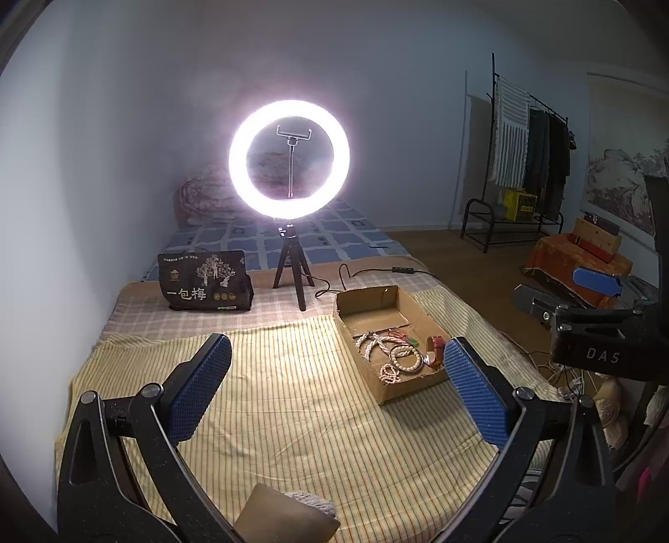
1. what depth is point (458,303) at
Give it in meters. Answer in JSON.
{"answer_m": 0.629}
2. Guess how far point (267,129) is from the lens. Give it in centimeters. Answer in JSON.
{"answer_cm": 45.1}
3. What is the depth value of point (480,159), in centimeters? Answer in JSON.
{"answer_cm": 206.5}
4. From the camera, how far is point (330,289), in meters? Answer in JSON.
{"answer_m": 0.699}
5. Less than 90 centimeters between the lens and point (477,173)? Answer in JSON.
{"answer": false}
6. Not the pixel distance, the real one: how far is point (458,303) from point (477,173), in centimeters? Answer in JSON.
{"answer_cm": 207.1}
